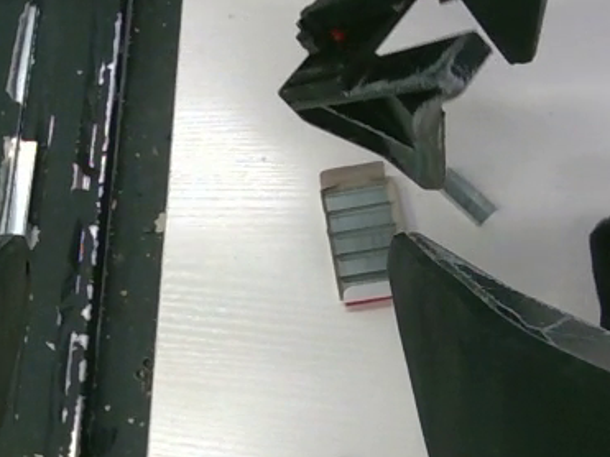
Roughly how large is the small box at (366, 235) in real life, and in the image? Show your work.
Physical size ~ 8.0 cm
Edges: (355, 167), (378, 303)
Size in the image = sqrt((378 - 355)**2 + (303 - 167)**2) = 138 px
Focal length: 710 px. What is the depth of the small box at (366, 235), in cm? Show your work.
Distance from the camera = focal length * physical size / size in the image = 710 * 8.0 / 138 = 41.2 cm
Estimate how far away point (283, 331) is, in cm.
40.5
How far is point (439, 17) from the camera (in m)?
0.439
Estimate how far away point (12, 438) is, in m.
0.411
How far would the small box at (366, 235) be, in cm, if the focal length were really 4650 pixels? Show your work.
Distance from the camera = focal length * physical size / size in the image = 4650 * 8.0 / 138 = 269.6 cm
